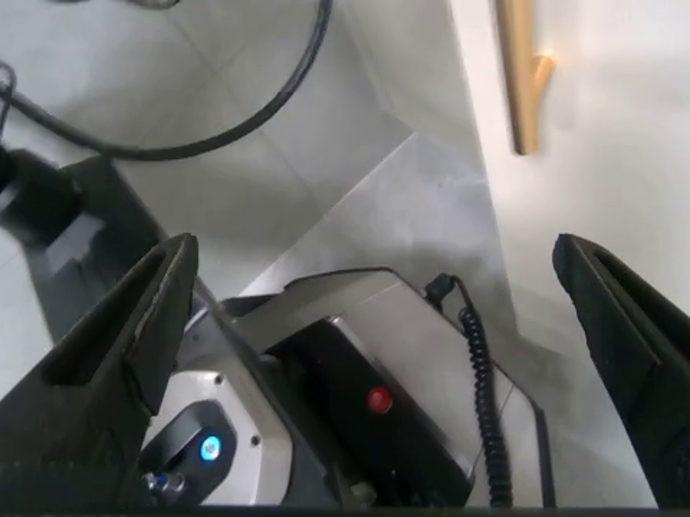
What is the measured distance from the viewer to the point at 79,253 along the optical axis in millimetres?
534

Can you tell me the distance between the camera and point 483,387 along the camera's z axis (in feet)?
1.72

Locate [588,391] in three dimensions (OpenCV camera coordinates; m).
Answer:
(0.340, 0.186, 0.654)

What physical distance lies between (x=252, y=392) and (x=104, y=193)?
0.31 m

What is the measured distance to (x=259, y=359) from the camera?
465mm

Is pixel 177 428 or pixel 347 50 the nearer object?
pixel 177 428

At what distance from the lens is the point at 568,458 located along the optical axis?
0.64 metres

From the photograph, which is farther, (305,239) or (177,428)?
(305,239)

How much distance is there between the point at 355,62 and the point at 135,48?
0.33 m

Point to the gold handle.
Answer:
(528, 86)

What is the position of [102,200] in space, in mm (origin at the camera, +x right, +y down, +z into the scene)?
(-282, -68, 548)

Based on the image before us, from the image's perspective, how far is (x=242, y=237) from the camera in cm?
88.9

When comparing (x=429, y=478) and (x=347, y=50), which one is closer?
(x=429, y=478)

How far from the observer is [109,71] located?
582mm

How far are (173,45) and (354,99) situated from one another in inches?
12.36

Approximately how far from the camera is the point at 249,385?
1.424 feet

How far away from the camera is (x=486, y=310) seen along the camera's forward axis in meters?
0.77

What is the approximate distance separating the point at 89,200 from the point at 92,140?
0.447 ft
